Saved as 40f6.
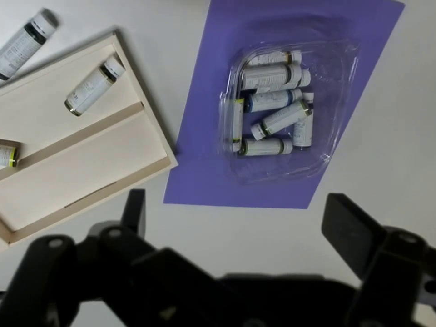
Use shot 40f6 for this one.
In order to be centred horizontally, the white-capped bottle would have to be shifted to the right.
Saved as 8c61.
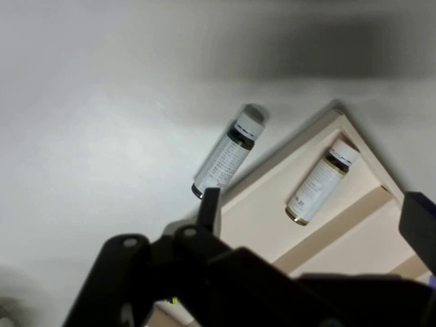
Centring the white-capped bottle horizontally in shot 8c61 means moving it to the left.
